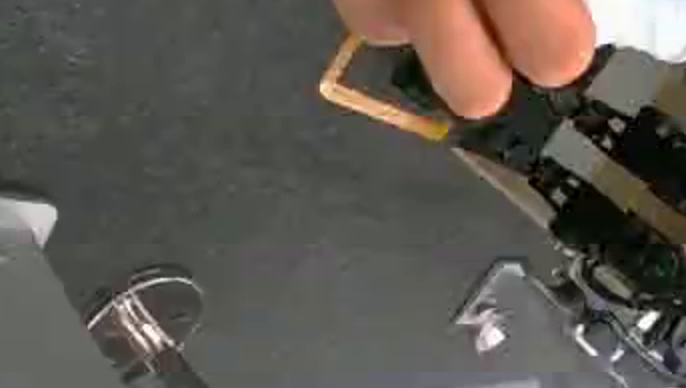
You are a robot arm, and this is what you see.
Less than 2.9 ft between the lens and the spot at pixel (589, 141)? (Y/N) N
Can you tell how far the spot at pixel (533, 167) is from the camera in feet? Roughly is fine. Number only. 7
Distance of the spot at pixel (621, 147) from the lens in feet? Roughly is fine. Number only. 7
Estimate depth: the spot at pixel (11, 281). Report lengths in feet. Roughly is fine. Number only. 5
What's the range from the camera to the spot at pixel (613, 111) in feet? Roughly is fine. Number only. 7
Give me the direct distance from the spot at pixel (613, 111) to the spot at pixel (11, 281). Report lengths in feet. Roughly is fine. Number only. 4
